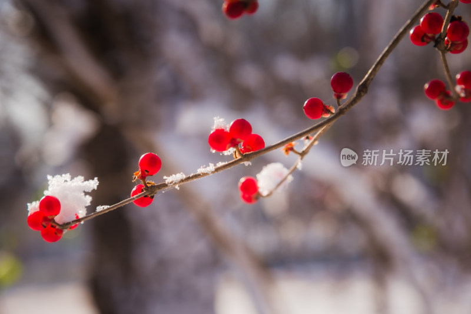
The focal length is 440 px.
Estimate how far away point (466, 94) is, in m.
0.15
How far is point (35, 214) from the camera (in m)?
0.13
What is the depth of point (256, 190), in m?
0.15
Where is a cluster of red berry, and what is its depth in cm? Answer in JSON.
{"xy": [236, 137], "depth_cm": 12.7}
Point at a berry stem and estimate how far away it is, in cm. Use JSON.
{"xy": [300, 158], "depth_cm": 12.7}
